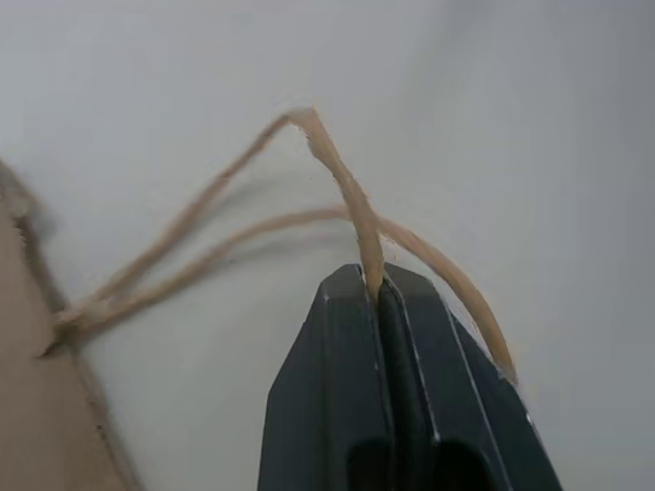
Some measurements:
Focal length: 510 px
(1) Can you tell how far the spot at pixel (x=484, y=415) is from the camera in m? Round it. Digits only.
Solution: 0.06
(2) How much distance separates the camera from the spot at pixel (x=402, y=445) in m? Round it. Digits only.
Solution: 0.06
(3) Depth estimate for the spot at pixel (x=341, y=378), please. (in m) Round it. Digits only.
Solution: 0.06
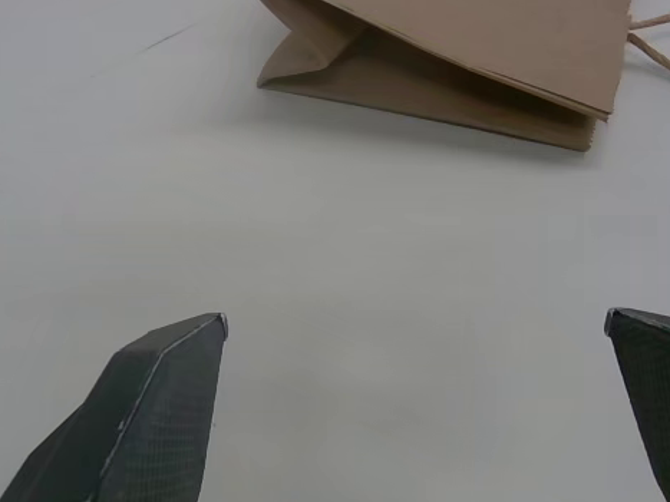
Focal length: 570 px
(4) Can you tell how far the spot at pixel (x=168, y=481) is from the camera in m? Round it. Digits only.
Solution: 0.07
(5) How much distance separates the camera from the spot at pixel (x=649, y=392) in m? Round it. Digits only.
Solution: 0.09
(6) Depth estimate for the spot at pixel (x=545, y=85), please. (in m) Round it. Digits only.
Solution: 0.22
